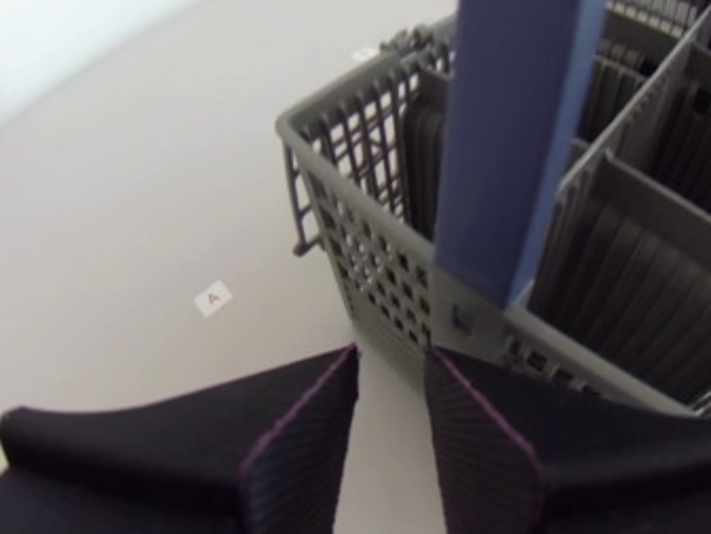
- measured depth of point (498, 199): 8 cm
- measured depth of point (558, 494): 4 cm
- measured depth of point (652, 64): 17 cm
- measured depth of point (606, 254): 14 cm
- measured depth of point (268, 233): 26 cm
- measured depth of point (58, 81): 43 cm
